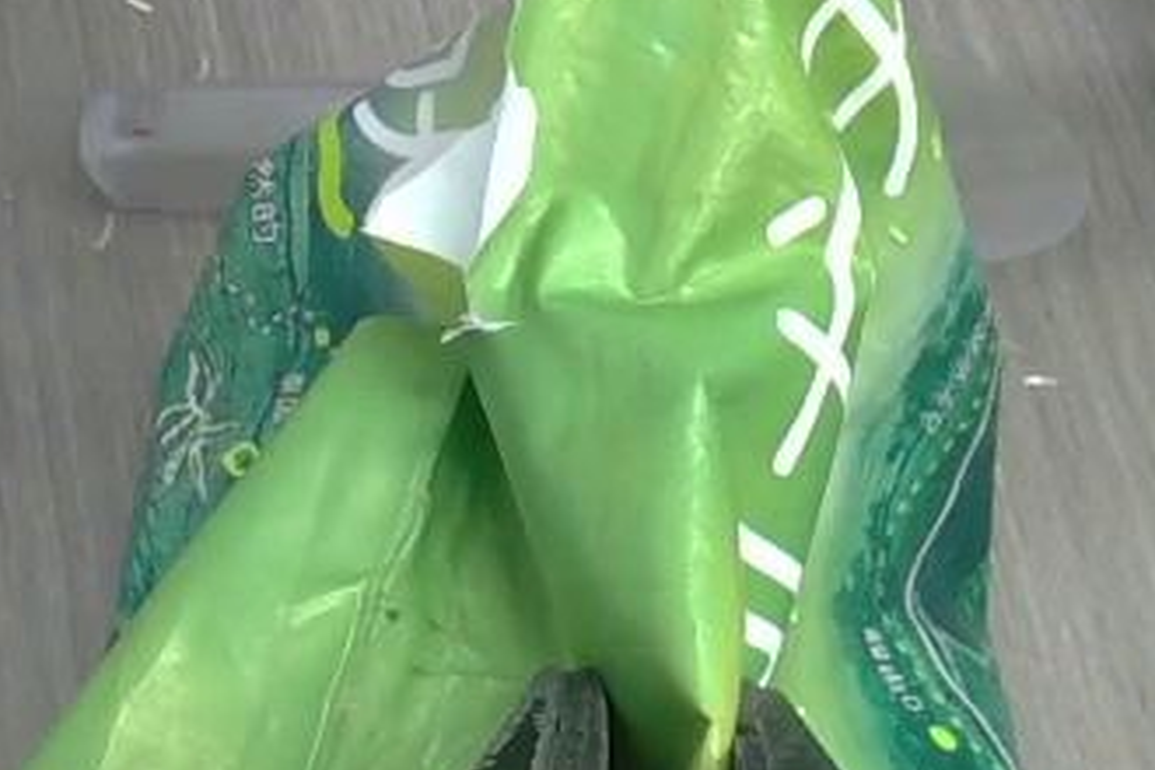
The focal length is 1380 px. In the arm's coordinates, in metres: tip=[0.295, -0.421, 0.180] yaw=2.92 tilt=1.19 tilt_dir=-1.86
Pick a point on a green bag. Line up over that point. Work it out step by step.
Green bag: pixel (589, 351)
Where the gripper would land: (665, 711)
Gap right in the image ≈ -0.010 m
Gap up in the image ≈ 0.035 m
Image right, in the arm's axes = (cos(yaw), sin(yaw)) = (cos(2.92), sin(2.92)) = (-0.976, 0.220)
Image up, in the arm's axes = (-sin(yaw), cos(yaw)) = (-0.220, -0.976)
Move = gap right * image right + gap up * image up = -0.010 * (-0.976, 0.220) + 0.035 * (-0.220, -0.976) = (0.002, -0.036) m
New position = tip + move = (0.295, -0.421) + (0.002, -0.036) = (0.297, -0.457) m
Distance to move = sqrt(0.002^2 + (-0.036)^2) = 0.036 m
Lined up already (within 0.02 m)? 0.036 >= 0.02, so no
